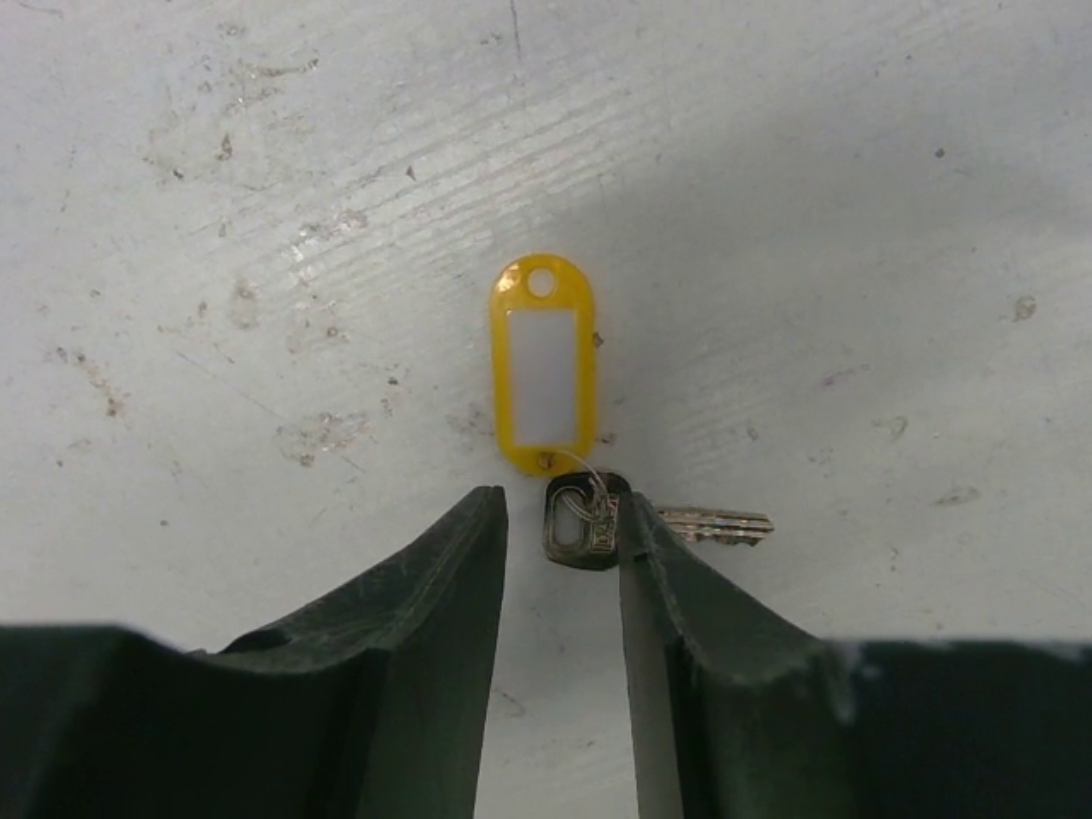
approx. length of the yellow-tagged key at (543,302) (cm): 4.9
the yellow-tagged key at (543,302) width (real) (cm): 2.3
